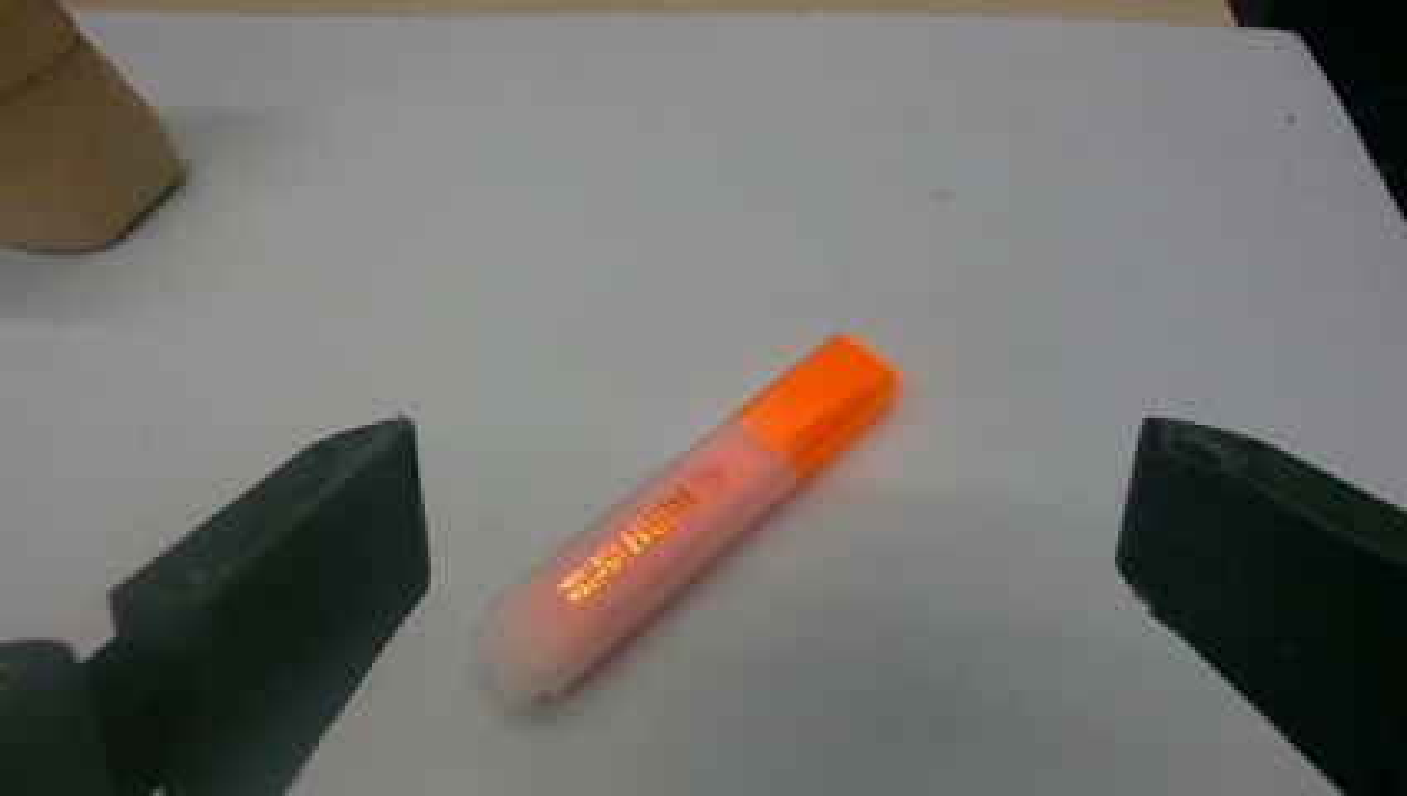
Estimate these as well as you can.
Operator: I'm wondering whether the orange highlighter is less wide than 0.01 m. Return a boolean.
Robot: False
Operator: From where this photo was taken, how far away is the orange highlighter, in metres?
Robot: Roughly 0.167 m.
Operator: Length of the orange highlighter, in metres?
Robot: I'd say 0.124 m.
